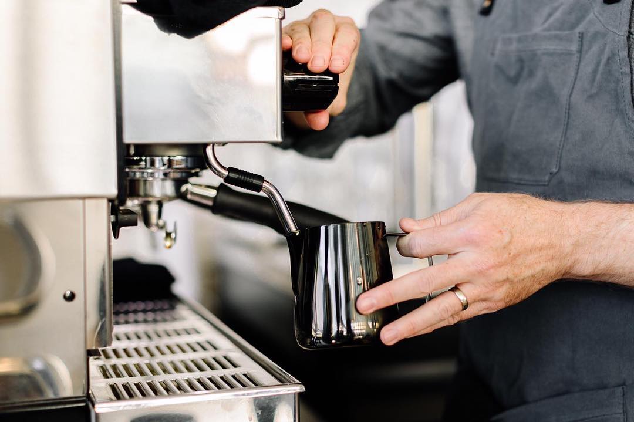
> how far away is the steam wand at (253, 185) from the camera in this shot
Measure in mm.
~762 millimeters
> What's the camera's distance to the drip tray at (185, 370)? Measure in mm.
~800 millimeters
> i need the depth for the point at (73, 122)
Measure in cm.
~68.5 centimeters
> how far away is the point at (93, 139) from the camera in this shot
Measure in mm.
~691 millimeters
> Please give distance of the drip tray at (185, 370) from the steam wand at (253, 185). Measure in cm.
~16.3 centimeters
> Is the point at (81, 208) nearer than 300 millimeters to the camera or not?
No
